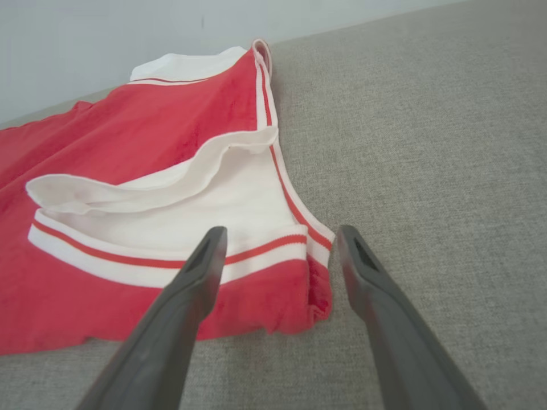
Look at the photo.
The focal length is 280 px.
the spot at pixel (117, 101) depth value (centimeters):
24.1
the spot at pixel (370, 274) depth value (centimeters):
8.2
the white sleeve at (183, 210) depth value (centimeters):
14.7
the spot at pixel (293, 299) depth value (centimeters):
10.7
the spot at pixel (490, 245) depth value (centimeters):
10.9
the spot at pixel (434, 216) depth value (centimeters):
12.1
